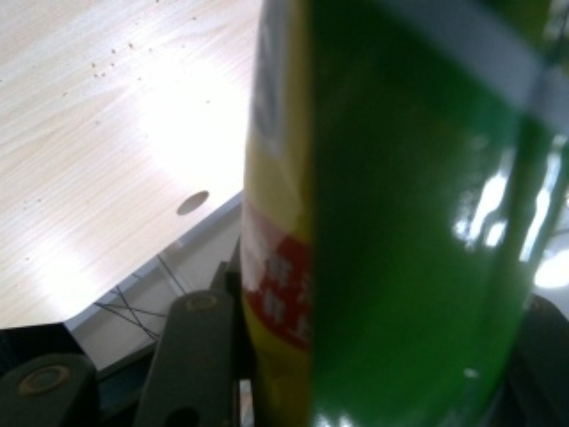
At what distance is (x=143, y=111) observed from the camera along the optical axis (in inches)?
10.35

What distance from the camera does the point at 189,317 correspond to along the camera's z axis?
7.3 cm

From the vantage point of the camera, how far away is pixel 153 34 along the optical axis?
8.77 inches

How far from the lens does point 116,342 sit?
1.199 meters

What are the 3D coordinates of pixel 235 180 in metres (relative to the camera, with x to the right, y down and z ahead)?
(-0.053, -0.036, 0.428)

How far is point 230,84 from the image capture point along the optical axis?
299mm

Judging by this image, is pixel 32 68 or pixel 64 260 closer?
pixel 32 68

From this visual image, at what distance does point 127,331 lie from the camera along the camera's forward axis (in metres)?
1.219

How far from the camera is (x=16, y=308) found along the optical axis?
34.4 cm

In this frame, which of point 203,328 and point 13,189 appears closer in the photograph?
point 203,328

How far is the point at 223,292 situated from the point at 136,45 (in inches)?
7.55

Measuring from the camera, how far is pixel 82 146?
252mm

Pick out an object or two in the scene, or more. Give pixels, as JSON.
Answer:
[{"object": "bag", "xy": [408, 214]}]

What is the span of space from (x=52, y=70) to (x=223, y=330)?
19.3cm

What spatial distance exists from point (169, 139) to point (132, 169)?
0.036 metres

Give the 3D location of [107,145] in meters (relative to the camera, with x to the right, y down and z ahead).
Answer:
(-0.118, -0.046, 0.265)

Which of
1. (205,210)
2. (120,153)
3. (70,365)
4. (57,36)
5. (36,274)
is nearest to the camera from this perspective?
(70,365)

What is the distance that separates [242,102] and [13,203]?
17.9cm
